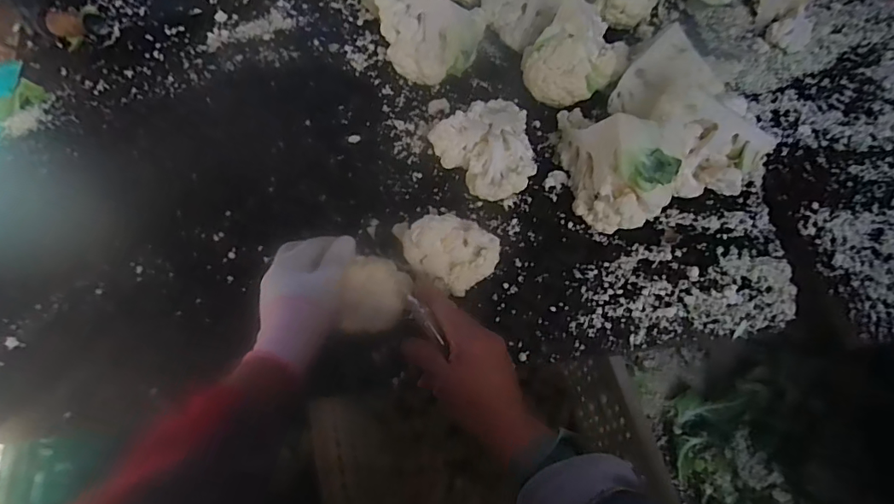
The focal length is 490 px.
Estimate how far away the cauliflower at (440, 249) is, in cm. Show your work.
Opposite edges: (399, 223), (484, 279)
Actual size ≈ 9.9 cm
Apparent size = sqrt((484 - 399)^2 + (279 - 223)^2) = 102 px
Distance from the camera = focal length * actual size / apparent size = 490 * 9.9 / 102 = 47.6 cm
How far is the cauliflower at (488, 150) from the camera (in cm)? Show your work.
Opposite edges: (433, 151), (533, 151)
Actual size ≈ 11.3 cm
Apparent size = 533 - 433 = 100 px
Distance from the camera = focal length * actual size / apparent size = 490 * 11.3 / 100 = 55.4 cm
